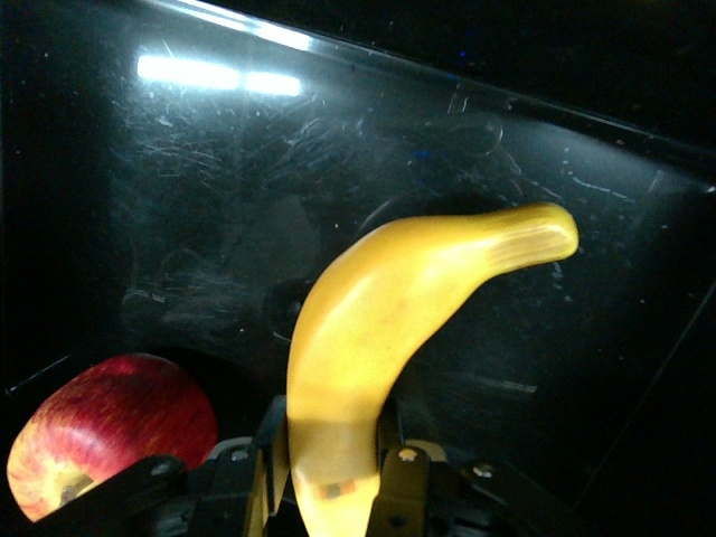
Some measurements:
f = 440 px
(1) What depth does the camera see the banana at <380, 324> at, in meters?
Solution: 0.127 m.
(2) Estimate the camera's range to the box at <224, 79>. I need it in meters.
Solution: 0.165 m.
(3) Give me the depth of the surface at <123, 380>. I need it in meters.
Solution: 0.175 m.
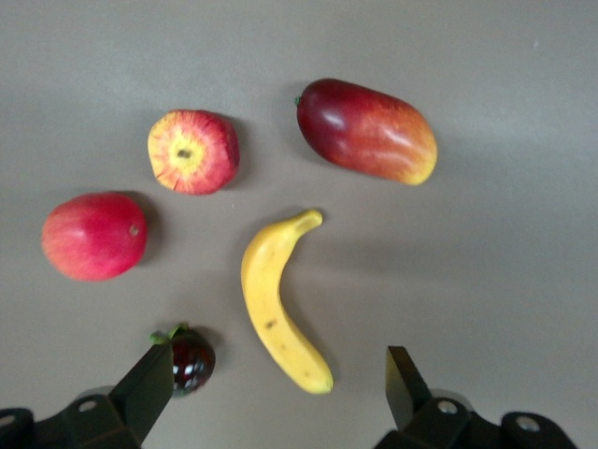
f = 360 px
(4) What depth does the camera see the banana at <277, 304> at, in meters?
Solution: 0.333 m.
(5) Estimate the camera's range to the whole plain red fruit at <94, 235>. I need it in meters.
Solution: 0.282 m.
(6) Give me the depth of the surface at <272, 347>. I need it in meters.
Solution: 0.340 m.
